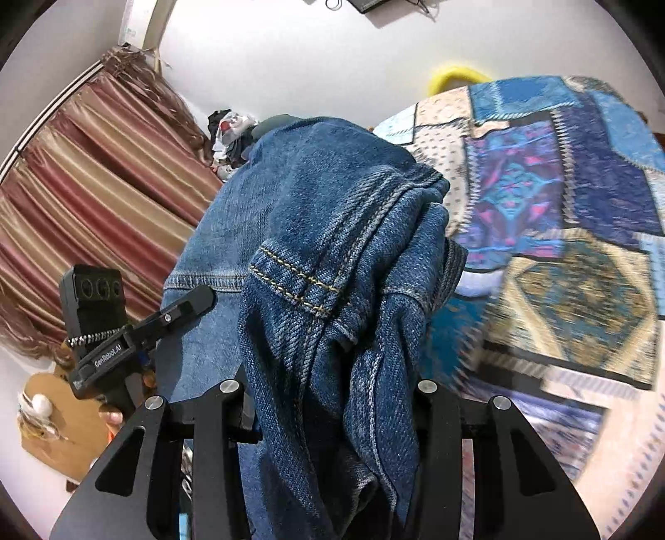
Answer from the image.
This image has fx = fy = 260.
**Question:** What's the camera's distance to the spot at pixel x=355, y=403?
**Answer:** 73 millimeters

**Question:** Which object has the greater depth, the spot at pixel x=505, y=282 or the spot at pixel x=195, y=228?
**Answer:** the spot at pixel x=195, y=228

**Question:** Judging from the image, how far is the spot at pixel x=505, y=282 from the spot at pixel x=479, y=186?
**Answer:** 195 millimeters

